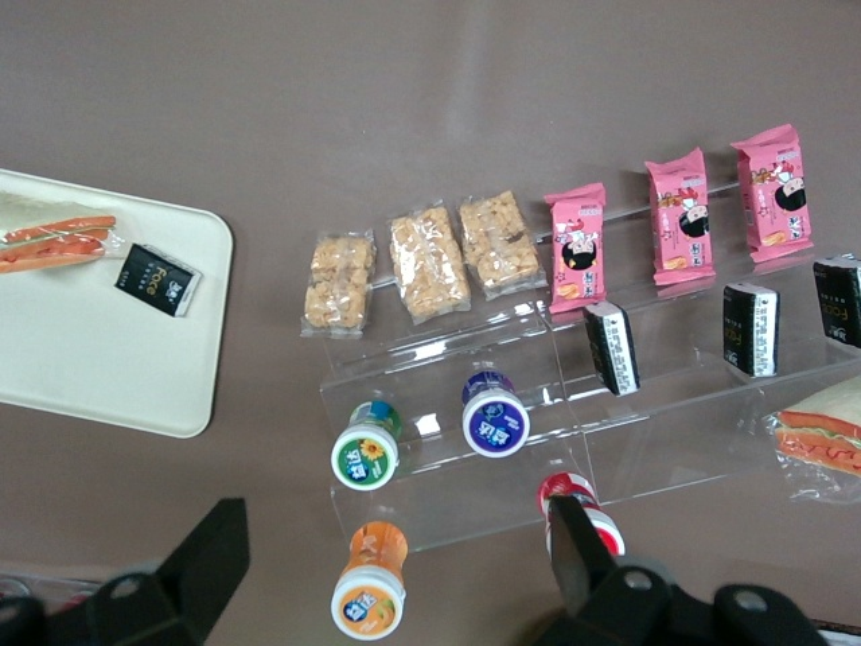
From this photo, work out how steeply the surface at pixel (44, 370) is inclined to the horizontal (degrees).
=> 1
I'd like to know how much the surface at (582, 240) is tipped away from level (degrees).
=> 2
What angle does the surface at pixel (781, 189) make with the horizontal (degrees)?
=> 5
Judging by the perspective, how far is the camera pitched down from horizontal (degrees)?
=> 80
